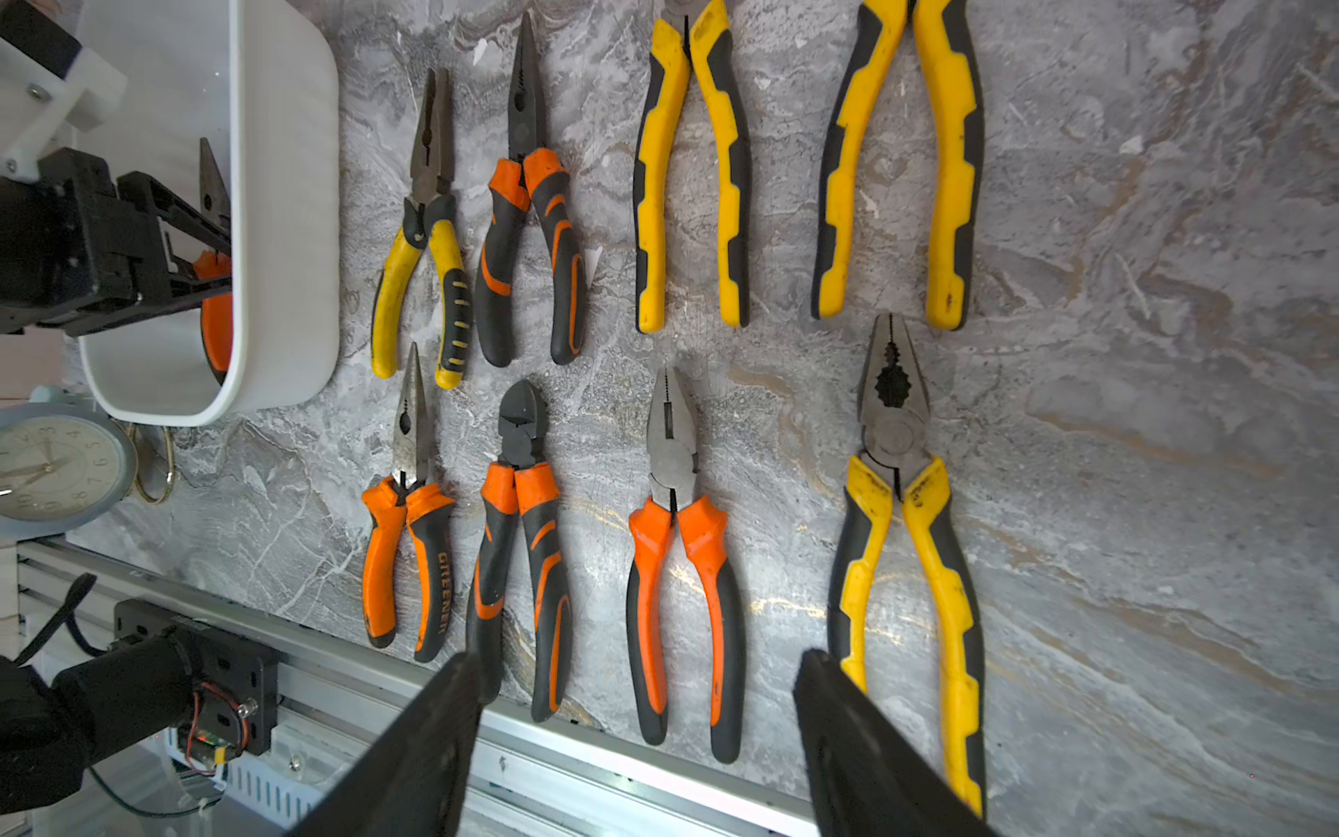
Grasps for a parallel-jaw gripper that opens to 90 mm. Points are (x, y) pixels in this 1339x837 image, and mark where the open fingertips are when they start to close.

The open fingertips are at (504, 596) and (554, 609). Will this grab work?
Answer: No

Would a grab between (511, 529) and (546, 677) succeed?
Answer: No

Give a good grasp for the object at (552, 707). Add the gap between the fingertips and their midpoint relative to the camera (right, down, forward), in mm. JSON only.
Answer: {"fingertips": [[479, 528], [587, 552]], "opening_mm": 68, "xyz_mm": [-61, 63, 250]}

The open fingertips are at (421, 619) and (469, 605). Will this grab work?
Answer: Yes

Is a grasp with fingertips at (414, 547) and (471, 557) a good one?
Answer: Yes

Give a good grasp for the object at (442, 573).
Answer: [[415, 564], [476, 563]]

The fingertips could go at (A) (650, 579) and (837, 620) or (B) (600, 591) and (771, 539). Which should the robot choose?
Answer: B

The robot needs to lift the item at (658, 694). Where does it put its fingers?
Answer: [[616, 550], [766, 565]]

